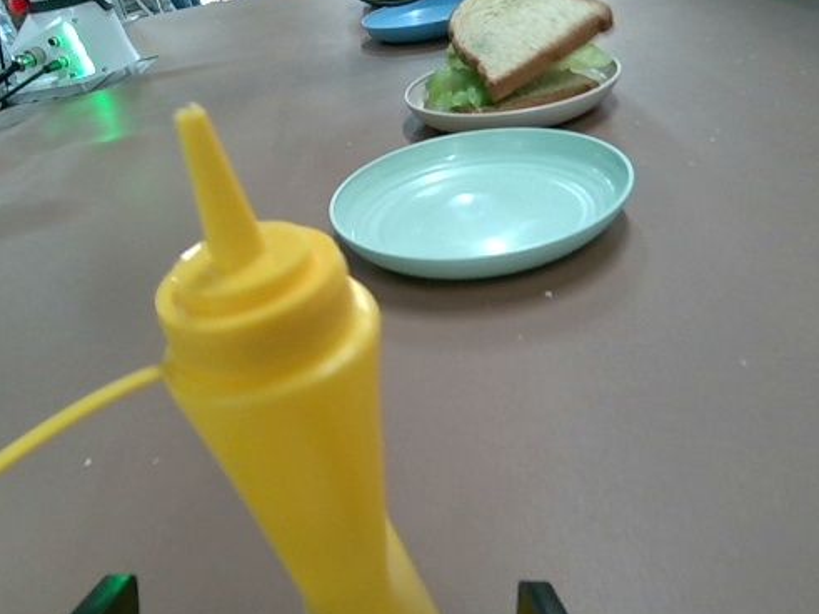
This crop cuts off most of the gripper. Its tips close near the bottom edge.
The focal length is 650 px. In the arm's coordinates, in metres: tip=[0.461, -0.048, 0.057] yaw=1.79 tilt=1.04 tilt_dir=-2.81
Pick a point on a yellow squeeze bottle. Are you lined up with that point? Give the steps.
Yellow squeeze bottle: pixel (269, 326)
Going straight down, the gripper lands at: (333, 592)
Error right in the picture ≈ 0.011 m, after correcting for the viewing angle (in raw pixels, the point is left of the landing spot)
Error up in the picture ≈ -0.011 m, after correcting for the viewing angle (in raw pixels, the point is above the landing spot)
Picture right, in the arm's axes = (cos(yaw), sin(yaw)) = (cos(1.79), sin(1.79)) = (-0.217, 0.976)
Picture up, in the arm's axes = (-sin(yaw), cos(yaw)) = (-0.976, -0.217)
Move = error right × picture right + error up × picture up = 0.011 × (-0.217, 0.976) + (-0.011) × (-0.976, -0.217) = (0.008, 0.013) m
New position = tip + move = (0.461, -0.048) + (0.008, 0.013) = (0.469, -0.035) m
Length of the move = √(0.008² + 0.013²) = 0.015 m
Lined up (within 0.02 m)? 0.015 < 0.02, so yes
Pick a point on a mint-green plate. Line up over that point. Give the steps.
Mint-green plate: pixel (481, 204)
Going straight down, the gripper lands at: (333, 592)
Error right in the picture ≈ 0.079 m
Error up in the picture ≈ 0.326 m
Picture right, in the arm's axes = (cos(yaw), sin(yaw)) = (cos(1.79), sin(1.79)) = (-0.217, 0.976)
Picture up, in the arm's axes = (-sin(yaw), cos(yaw)) = (-0.976, -0.217)
Move = error right × picture right + error up × picture up = 0.079 × (-0.217, 0.976) + 0.326 × (-0.976, -0.217) = (-0.335, 0.006) m
New position = tip + move = (0.461, -0.048) + (-0.335, 0.006) = (0.126, -0.042) m
Length of the move = √((-0.335)² + 0.006²) = 0.335 m
Already lined up (within 0.02 m)? 0.335 ≥ 0.02, so no
